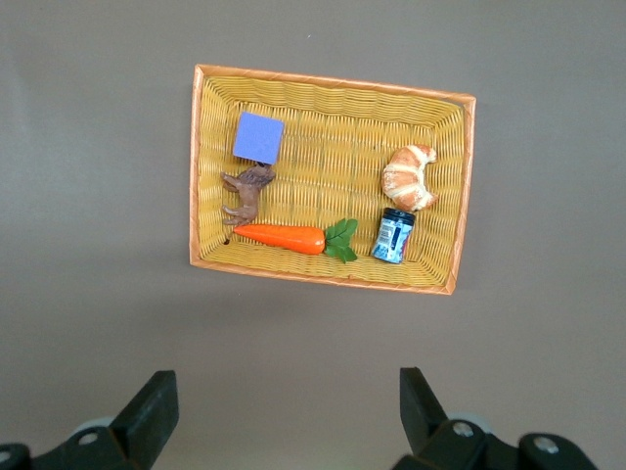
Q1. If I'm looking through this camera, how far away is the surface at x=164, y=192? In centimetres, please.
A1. 59.9 centimetres.

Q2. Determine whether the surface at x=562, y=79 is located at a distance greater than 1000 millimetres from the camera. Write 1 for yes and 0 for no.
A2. 0

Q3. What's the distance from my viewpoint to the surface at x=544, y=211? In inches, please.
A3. 23.7 inches.

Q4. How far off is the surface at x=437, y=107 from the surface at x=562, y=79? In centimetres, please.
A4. 22.1 centimetres.

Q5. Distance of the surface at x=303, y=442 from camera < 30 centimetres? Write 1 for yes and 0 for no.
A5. 0

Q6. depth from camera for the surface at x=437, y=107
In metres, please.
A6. 0.535 metres.

